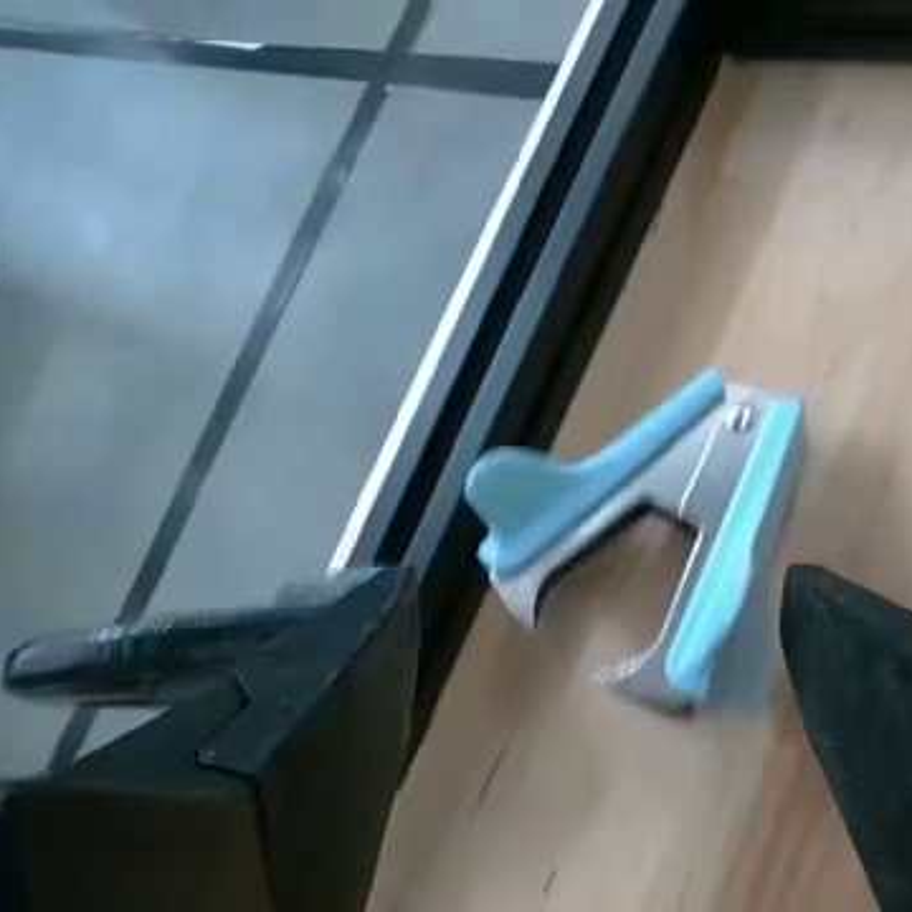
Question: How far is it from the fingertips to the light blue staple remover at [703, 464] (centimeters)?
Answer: 2.4cm

